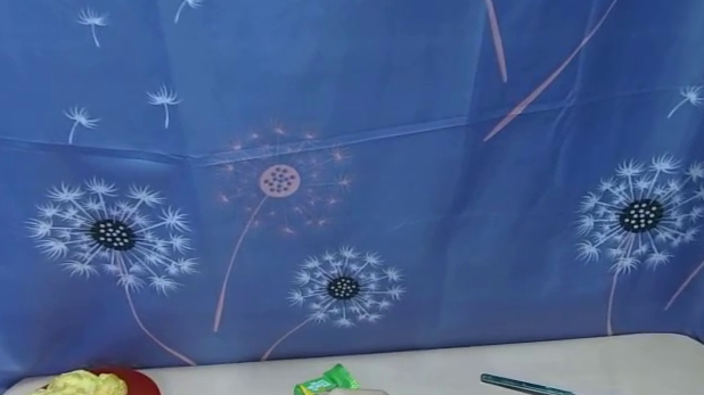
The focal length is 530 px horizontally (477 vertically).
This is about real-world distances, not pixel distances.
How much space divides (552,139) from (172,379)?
622mm

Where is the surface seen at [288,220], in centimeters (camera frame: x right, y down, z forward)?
(-7.1, 2.8, 58.9)

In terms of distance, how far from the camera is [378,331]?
70.9 cm

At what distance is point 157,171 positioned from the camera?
545 millimetres

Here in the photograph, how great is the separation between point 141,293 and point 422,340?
38.2 cm

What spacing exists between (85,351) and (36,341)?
6.7cm

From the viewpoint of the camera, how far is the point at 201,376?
2.413 ft

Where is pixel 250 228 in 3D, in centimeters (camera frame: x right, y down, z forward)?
(-11.4, 3.9, 58.9)

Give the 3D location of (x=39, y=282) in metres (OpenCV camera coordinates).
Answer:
(-0.374, 0.112, 0.621)

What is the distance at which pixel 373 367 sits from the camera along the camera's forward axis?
2.365 ft

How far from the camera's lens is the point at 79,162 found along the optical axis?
0.54 meters

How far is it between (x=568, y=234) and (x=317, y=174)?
0.33m

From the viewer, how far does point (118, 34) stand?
484 millimetres

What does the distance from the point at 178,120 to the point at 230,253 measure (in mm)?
178

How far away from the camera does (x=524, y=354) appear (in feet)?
2.40

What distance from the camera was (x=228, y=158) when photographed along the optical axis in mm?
541

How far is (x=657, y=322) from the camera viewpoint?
2.523 ft
